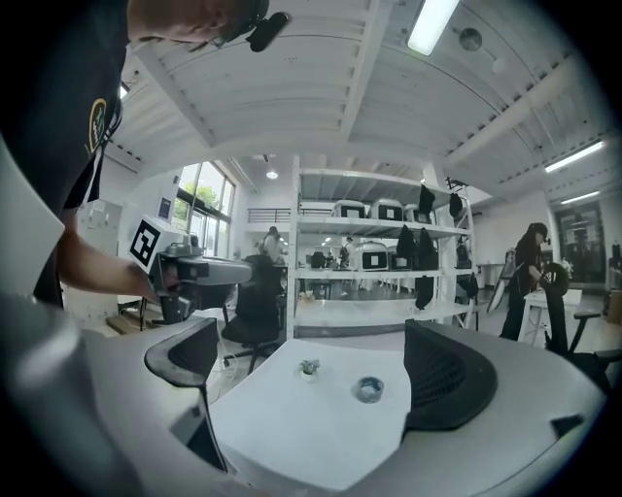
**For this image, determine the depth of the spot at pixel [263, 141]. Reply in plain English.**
The camera is 171 cm from the spot at pixel [263, 141].

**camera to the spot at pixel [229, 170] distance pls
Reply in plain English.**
507 cm from the camera.

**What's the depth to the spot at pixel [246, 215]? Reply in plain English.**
About 658 cm.

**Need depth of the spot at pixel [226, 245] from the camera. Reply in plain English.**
Depth: 576 cm.

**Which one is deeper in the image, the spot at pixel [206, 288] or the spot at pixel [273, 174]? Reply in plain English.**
I think the spot at pixel [273, 174].

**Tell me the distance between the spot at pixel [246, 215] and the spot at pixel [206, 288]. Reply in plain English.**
It's about 719 cm.

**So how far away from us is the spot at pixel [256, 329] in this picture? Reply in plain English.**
It's 122 cm away.

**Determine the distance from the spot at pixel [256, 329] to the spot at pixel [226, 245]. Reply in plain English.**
roughly 553 cm

